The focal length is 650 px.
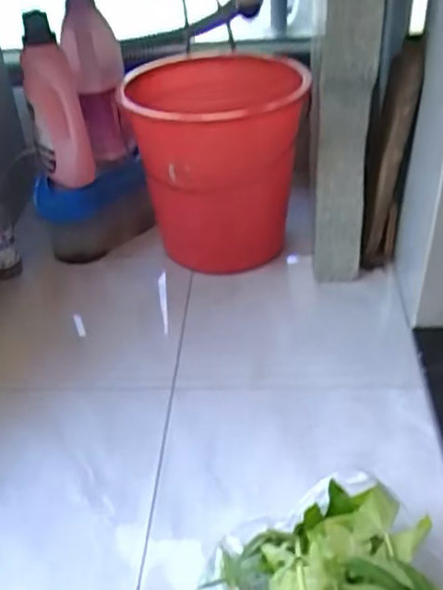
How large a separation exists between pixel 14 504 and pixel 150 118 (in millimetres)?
654

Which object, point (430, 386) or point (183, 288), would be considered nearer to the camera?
point (430, 386)

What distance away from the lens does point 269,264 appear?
1.304m

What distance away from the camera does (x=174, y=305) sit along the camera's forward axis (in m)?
1.336

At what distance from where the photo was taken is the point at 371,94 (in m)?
1.084

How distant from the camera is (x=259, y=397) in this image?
993 millimetres

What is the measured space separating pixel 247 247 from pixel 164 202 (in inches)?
7.20

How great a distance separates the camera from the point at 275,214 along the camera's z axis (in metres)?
1.237

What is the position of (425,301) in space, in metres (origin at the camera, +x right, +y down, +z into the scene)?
(0.345, 0.012, 1.093)

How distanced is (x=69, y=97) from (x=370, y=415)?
79.5cm

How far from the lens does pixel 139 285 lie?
4.448ft

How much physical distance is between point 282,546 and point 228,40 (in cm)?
123.2

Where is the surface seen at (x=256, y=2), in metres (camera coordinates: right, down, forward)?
(0.058, -0.486, 1.131)

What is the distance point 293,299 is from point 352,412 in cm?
29.4

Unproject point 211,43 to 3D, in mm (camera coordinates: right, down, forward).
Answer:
(-22, -580, 1567)

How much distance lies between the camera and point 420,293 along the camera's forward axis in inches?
43.00

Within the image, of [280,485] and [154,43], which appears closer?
[280,485]

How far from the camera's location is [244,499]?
860mm

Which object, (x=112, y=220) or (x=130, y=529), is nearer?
(x=130, y=529)

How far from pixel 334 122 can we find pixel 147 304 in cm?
51.1

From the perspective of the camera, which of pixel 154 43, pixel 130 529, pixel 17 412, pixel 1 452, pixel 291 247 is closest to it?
pixel 130 529

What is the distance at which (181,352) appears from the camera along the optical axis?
3.616ft

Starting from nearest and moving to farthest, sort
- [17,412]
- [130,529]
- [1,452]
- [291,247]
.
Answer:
[130,529] < [1,452] < [17,412] < [291,247]
